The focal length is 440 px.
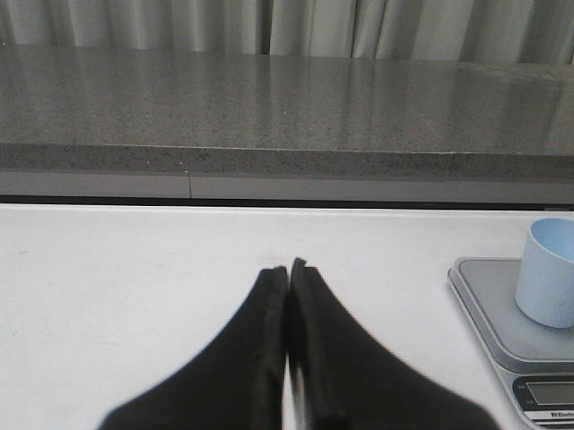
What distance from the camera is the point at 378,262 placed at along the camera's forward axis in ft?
1.816

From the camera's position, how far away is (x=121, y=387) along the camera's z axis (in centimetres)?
38.7

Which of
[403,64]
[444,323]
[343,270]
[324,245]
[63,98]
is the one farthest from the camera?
[403,64]

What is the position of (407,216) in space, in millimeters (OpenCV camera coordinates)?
(176, 31, 648)

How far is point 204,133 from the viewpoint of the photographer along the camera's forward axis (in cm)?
65.4

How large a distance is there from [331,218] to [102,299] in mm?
319

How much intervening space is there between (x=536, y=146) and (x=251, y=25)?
2.328ft

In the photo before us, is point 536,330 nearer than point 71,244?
Yes

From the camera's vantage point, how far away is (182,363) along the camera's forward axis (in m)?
0.411

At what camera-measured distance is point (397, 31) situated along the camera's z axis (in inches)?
44.12

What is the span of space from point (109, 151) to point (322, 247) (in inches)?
12.52

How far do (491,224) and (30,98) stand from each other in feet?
2.500

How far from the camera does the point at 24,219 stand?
604mm

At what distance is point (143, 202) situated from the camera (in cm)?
65.3

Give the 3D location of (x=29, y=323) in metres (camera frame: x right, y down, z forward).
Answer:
(-0.259, 0.129, 0.445)

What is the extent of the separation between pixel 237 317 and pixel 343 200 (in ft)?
1.909

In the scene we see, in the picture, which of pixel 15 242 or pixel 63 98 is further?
pixel 63 98

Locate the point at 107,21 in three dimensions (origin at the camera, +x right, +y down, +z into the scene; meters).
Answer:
(-0.450, -0.432, 1.105)

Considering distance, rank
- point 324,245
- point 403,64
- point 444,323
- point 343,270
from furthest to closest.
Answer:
point 403,64
point 324,245
point 343,270
point 444,323

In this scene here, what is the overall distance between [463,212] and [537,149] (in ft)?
0.453

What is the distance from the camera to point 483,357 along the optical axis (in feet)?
1.413

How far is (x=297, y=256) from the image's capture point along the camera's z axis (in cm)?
55.9

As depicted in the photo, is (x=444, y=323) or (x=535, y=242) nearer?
(x=535, y=242)
